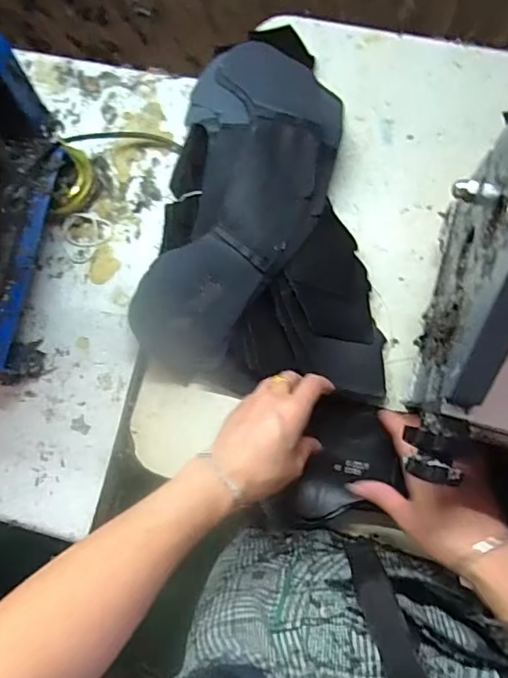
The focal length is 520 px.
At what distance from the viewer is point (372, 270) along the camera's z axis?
0.557m

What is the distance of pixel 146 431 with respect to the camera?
1.803 feet

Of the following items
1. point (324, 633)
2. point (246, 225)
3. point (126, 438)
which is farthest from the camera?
point (126, 438)

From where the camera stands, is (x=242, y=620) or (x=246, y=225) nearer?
(x=242, y=620)

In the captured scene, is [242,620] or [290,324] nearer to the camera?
[242,620]

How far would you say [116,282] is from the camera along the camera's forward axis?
569 millimetres

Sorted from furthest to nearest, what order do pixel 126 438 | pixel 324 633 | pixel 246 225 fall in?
pixel 126 438, pixel 246 225, pixel 324 633

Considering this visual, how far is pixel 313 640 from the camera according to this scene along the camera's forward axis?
1.089 ft

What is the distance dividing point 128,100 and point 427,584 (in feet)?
1.895

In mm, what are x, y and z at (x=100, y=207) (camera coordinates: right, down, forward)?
(-171, -147, 577)

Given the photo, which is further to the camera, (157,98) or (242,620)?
(157,98)

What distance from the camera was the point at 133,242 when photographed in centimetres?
57.2

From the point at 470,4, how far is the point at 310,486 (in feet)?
2.287

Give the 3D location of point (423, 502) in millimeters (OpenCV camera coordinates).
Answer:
(134, 129, 408)

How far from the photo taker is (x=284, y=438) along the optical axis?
39.6 cm

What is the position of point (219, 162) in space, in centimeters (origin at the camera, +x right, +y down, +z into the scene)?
(-3.3, -17.1, 50.3)

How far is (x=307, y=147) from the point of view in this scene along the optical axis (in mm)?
515

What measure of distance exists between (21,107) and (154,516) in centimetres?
41.7

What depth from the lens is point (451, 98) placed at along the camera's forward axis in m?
0.582

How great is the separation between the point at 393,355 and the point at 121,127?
40.0 centimetres

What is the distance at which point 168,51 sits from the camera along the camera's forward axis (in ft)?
3.138

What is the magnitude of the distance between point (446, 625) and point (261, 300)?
313 millimetres

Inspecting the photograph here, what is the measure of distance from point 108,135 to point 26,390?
0.991ft
